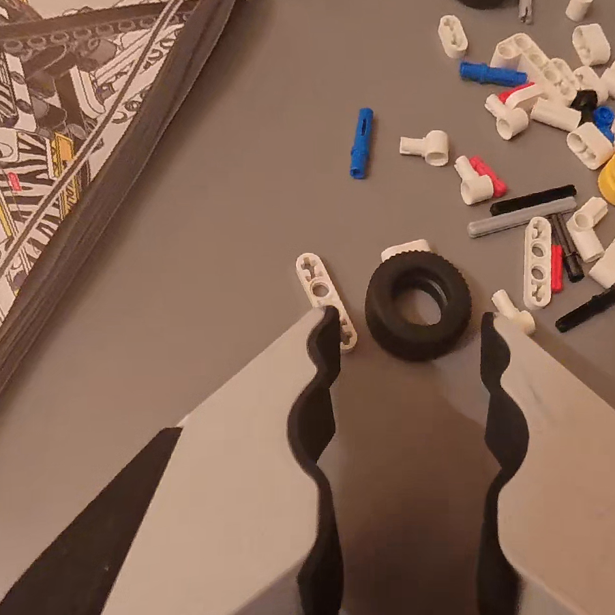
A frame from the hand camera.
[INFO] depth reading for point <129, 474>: 9.0 centimetres
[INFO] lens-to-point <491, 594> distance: 7.2 centimetres
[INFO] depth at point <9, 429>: 15.2 centimetres
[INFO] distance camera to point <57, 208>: 15.8 centimetres
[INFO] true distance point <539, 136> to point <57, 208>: 15.0 centimetres
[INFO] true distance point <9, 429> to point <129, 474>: 7.7 centimetres
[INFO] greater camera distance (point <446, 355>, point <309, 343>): Point <446, 355>
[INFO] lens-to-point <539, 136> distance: 18.9 centimetres
